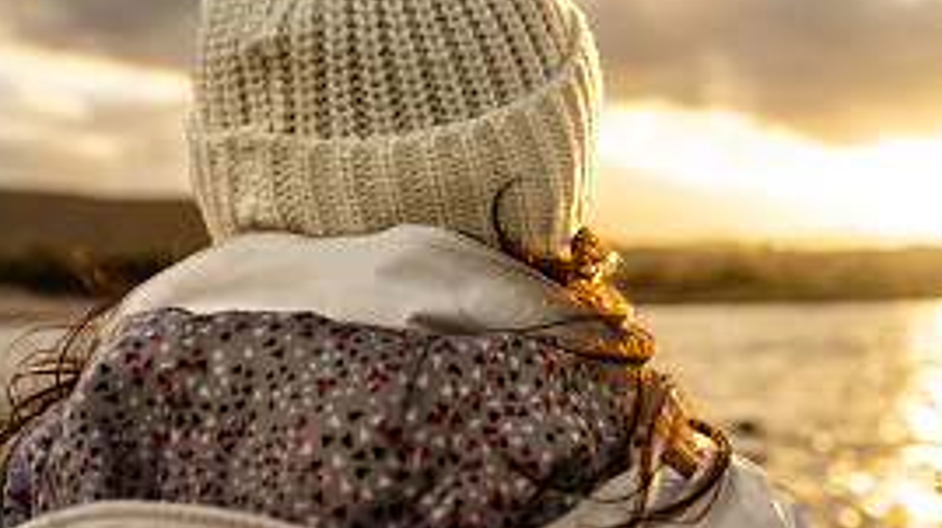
The distance between the lens and the cream knit hat is 88 cm.
The distance between the lens and the surface at column 215, row 470 is 79 cm.
The straight-line distance between the surface at column 225, row 162 and the cream knit hat @ column 390, row 71 is 11 cm.
